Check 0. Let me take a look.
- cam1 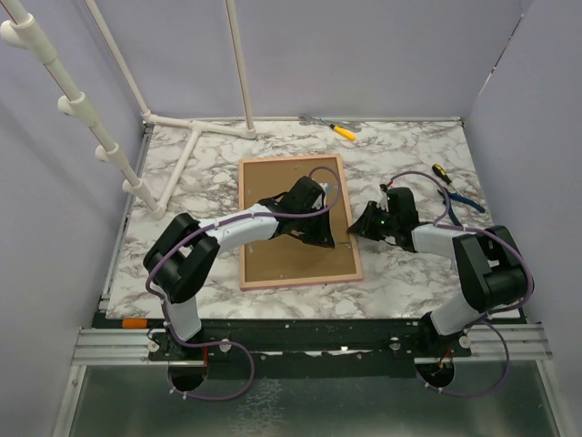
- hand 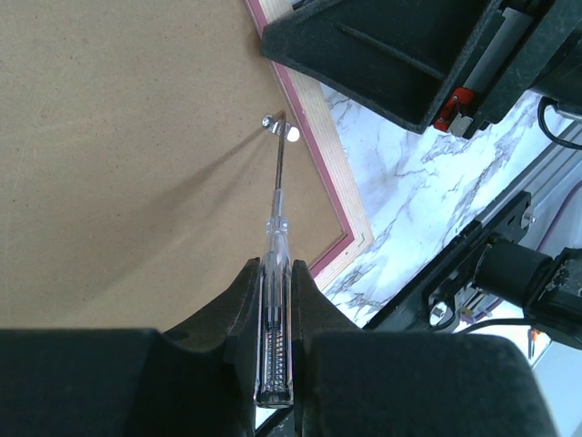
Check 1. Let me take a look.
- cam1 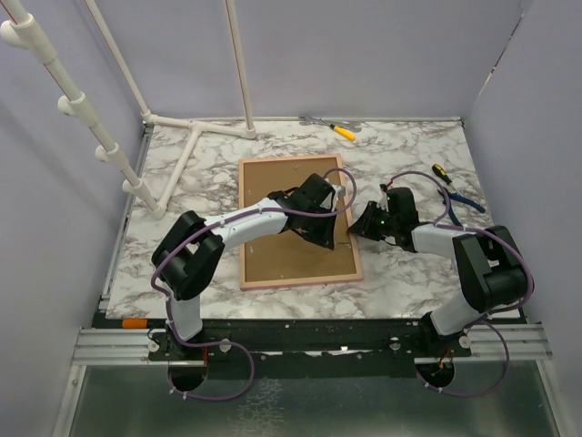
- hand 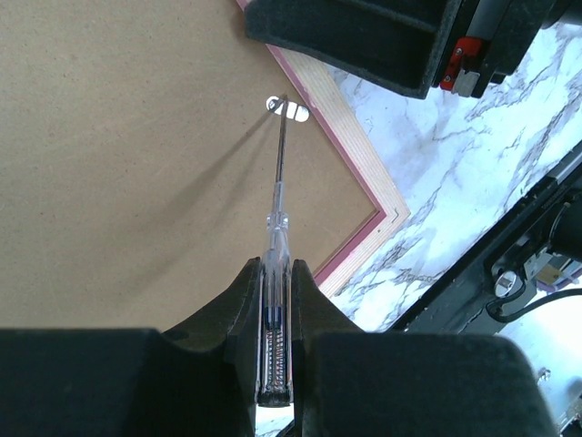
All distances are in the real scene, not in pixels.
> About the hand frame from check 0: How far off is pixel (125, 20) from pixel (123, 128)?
approx. 4.0 centimeters
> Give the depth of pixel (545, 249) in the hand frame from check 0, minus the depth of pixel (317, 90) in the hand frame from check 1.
36.1 centimeters
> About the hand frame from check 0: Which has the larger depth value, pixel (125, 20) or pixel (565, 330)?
pixel (565, 330)
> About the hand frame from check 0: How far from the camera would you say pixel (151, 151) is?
approx. 15.4 centimeters
